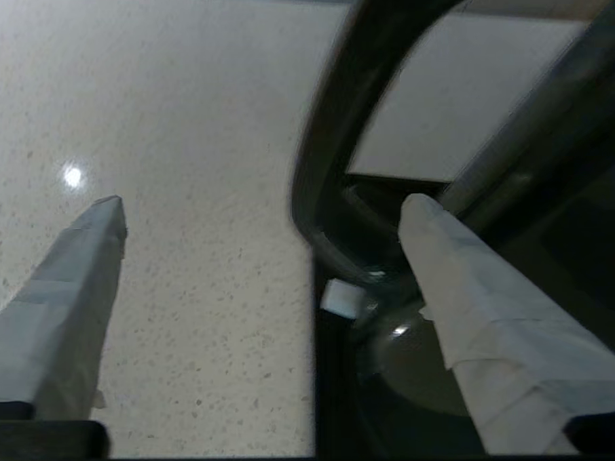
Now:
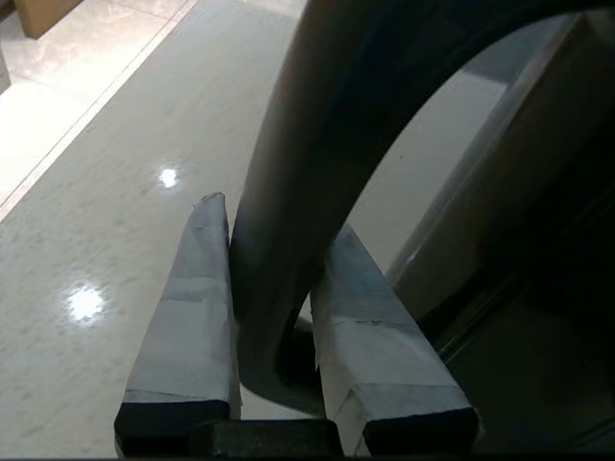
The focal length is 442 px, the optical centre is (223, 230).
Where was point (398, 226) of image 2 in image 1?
[157, 142]
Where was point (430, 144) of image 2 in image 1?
[183, 64]
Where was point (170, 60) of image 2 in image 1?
out of view
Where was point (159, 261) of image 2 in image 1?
out of view
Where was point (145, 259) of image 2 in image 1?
out of view
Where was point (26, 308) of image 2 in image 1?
out of view
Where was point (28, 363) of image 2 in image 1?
out of view
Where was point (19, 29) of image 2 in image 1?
out of view
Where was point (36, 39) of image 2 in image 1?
out of view
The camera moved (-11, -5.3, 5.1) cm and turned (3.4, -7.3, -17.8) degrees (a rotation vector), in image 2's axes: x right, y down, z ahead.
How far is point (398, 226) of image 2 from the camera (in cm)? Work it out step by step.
Match in image 1: (157, 142)
Lens distortion: small
Without the rotation = (157, 142) rotated by (-3.4, 7.3, 17.8) degrees = (239, 162)
Shift in x = 239 − 398 = -159 px
Pixels from centre = 239 − 223 = 16 px
Depth = (focal length × move right − pixels from centre × move ahead) ÷ shift = (442 × (-11) − 16 × 5.1) ÷ (-159) = (-4862 − 81.6) ÷ (-159) = -4943.6 ÷ (-159) = 31.1 cm
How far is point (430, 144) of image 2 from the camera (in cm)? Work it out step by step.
Match in image 1: (183, 64)
Lens distortion: small
Without the rotation = (183, 64) rotated by (-3.4, 7.3, 17.8) degrees = (287, 97)
Shift in x = 287 − 430 = -143 px
Pixels from centre = 287 − 223 = 64 px
Depth = (focal length × move right − pixels from centre × move ahead) ÷ shift = (442 × (-11) − 64 × 5.1) ÷ (-143) = (-4862 − 326.4) ÷ (-143) = -5188.4 ÷ (-143) = 36.3 cm
